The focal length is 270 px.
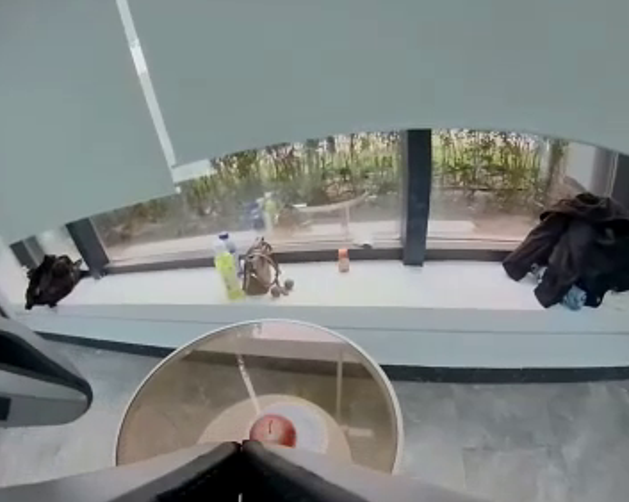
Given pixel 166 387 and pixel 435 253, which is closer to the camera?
pixel 166 387

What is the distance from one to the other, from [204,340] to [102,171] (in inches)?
37.58

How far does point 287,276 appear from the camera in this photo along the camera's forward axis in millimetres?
1127

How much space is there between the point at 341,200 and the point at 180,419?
102.4cm

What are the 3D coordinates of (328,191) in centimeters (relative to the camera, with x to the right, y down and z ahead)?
(6.4, -25.4, 119.1)

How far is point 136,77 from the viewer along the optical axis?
0.823 metres

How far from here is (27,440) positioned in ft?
2.138

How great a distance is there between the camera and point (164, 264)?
4.308 feet

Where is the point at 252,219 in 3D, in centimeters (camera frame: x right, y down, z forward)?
(-29.2, -15.5, 128.1)

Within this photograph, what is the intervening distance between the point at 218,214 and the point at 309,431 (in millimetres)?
1098

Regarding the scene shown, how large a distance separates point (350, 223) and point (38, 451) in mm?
1935

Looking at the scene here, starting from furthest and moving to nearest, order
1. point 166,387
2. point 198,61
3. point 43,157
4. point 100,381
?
point 100,381
point 43,157
point 198,61
point 166,387

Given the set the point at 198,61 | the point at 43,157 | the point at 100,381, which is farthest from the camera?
the point at 100,381

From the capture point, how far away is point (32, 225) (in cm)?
116.1

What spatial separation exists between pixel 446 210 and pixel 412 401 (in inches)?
31.20

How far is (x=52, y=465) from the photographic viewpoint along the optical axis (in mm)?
589

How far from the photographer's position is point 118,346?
50.10 inches

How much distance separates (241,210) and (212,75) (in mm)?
603

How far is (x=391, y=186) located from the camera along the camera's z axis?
1.151 meters

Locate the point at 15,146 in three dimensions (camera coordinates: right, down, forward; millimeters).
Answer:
(-1590, -719, 925)

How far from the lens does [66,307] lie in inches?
45.01

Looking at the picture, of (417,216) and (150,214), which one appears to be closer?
(417,216)
